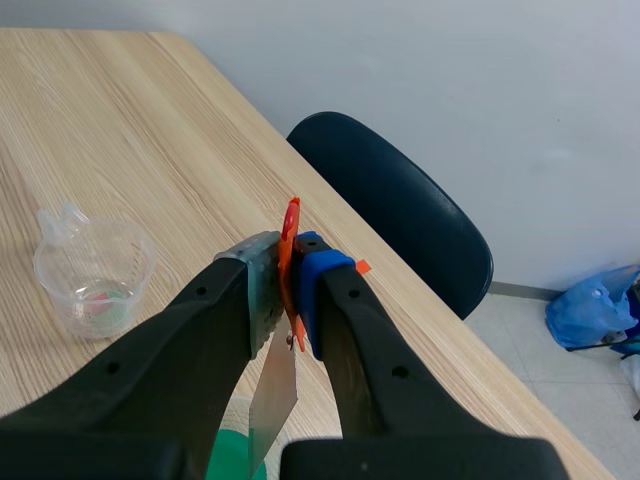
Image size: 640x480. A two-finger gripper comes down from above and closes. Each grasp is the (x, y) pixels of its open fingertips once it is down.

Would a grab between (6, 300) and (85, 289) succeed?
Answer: Yes

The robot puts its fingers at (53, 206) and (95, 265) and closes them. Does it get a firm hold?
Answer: Yes

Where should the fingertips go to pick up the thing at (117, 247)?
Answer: [[25, 259], [84, 269]]

